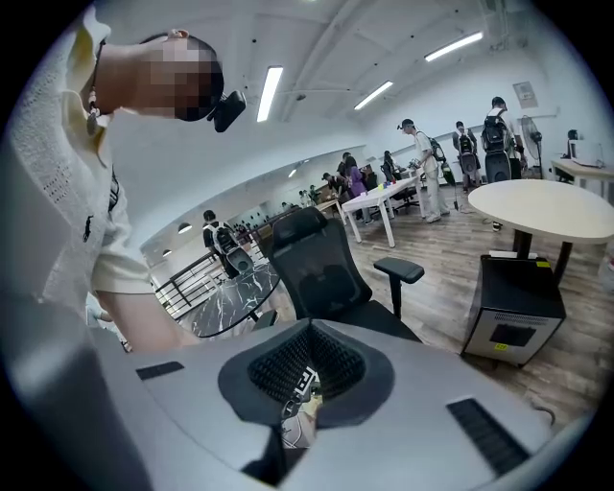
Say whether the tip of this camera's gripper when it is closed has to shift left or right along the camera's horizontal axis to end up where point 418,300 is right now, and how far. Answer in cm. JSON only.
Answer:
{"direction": "right", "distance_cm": 110.5}

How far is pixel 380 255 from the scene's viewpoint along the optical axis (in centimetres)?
217.5

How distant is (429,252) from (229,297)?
240.2 cm

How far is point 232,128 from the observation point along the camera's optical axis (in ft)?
9.798

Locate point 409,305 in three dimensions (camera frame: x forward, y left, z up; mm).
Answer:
(1205, -997, -577)

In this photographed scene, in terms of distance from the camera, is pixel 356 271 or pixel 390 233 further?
pixel 390 233

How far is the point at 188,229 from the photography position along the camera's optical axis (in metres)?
4.041

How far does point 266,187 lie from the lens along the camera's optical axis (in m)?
5.136

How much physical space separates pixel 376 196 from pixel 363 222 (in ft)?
6.709

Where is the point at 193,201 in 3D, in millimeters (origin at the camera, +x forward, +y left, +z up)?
(3021, 2972, 1176)

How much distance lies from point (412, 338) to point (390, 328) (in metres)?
0.109

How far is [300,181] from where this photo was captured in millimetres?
5532

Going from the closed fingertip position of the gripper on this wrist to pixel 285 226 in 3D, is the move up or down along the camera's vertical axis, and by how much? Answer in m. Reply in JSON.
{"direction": "up", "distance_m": 0.187}

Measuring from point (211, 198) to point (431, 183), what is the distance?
4.875m

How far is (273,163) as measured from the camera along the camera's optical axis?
370.0cm

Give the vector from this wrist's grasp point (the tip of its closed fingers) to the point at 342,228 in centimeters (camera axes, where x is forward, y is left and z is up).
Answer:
(82.0, -23.1, 17.7)

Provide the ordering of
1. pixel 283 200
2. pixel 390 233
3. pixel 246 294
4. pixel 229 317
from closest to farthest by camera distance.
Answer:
pixel 229 317, pixel 246 294, pixel 390 233, pixel 283 200

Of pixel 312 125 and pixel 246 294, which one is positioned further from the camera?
pixel 312 125

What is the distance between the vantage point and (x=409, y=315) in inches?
44.20

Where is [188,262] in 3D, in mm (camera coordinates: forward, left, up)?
(4098, 4152, -510)

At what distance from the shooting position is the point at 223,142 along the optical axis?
118.09 inches

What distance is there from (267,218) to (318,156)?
9.558 feet

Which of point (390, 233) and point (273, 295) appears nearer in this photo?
point (390, 233)

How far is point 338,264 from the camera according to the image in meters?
0.889

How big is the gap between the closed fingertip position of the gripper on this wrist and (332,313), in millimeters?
854

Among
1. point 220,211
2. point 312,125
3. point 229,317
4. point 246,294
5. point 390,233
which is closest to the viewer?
point 229,317

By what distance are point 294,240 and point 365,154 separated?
6.346m
